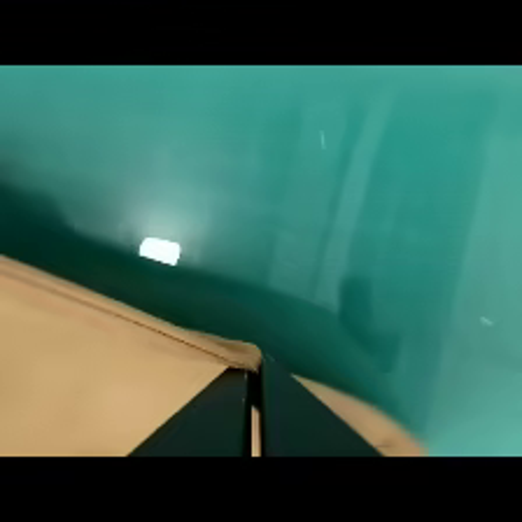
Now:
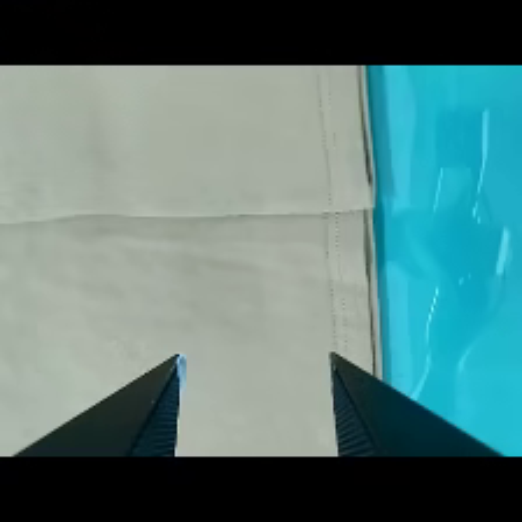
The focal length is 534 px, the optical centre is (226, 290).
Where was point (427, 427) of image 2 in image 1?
on the gripper
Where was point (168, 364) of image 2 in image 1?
on the gripper
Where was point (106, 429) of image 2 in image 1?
on the gripper
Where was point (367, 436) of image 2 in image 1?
on the gripper
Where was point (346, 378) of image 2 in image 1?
on the gripper
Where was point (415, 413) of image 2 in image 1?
on the gripper
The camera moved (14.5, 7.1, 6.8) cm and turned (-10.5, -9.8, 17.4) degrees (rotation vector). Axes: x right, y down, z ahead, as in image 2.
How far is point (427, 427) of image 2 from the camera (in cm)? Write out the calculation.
Match in image 1: it moves with the camera, so can't triangulate
Depth by eye ≈ 11.7 cm
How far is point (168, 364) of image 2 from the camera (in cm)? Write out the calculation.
Match in image 1: it moves with the camera, so can't triangulate
Depth by eye ≈ 15.7 cm
